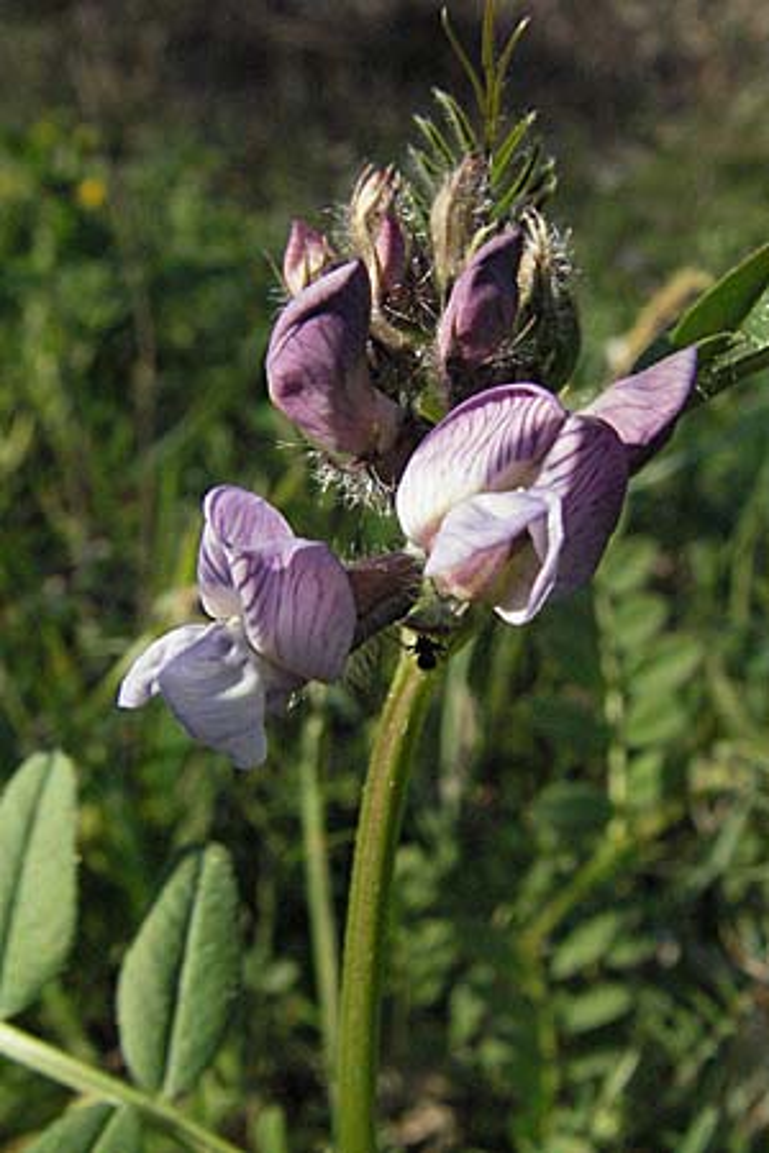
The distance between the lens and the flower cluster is 0.153 metres.
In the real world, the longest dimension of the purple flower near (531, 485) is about 0.019 metres.
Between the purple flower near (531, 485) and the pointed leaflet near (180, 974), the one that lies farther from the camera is the pointed leaflet.
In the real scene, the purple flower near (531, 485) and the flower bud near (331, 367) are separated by 0.013 metres, point to point.
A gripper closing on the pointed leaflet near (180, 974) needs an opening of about 0.008 metres.
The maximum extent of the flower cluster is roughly 0.035 metres.
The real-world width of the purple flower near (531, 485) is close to 0.012 metres.
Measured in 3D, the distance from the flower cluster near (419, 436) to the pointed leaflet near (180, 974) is 0.047 metres.
